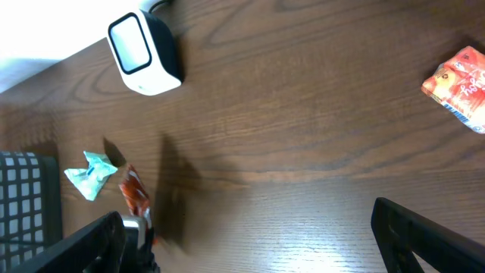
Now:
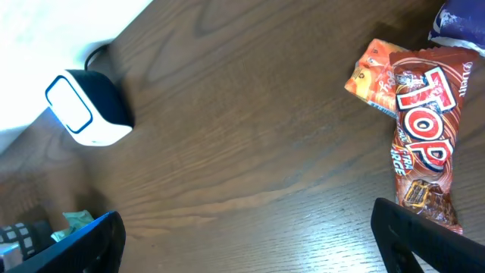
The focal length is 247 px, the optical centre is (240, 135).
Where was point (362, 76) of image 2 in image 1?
[446, 77]
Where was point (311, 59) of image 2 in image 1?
[390, 56]
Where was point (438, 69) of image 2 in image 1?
out of view
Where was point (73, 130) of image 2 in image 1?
[126, 69]
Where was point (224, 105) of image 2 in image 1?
[287, 81]
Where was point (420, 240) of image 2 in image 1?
on the gripper
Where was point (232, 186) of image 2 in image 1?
[274, 158]
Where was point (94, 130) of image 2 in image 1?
[147, 75]
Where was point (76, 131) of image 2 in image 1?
[128, 71]
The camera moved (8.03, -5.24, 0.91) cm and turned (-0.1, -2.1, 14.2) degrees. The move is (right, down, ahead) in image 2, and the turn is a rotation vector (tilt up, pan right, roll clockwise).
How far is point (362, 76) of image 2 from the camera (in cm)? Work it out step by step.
Same point in image 1: (446, 77)
Lens distortion: small
With the camera's turn undone = (446, 77) rotated by (0.1, 2.1, -14.2) degrees = (440, 23)
Disparity in x = 440 - 362 = 78 px
Pixels from centre = 440 - 240 = 200 px
Depth = (focal length × move right - pixels from centre × move ahead) / disparity = (247 × 8.03 - 200 × 0.91) / 78 = (1983.41 - 182) / 78 = 1801.41 / 78 = 23.1 cm
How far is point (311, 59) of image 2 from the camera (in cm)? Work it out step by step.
Same point in image 1: (390, 56)
Lens distortion: small
With the camera's turn undone = (390, 56) rotated by (0.1, 2.1, -14.2) degrees = (378, 18)
Disparity in x = 378 - 311 = 67 px
Pixels from centre = 378 - 240 = 138 px
Depth = (focal length × move right - pixels from centre × move ahead) / disparity = (247 × 8.03 - 138 × 0.91) / 67 = (1983.41 - 125.58) / 67 = 1857.83 / 67 = 27.7 cm
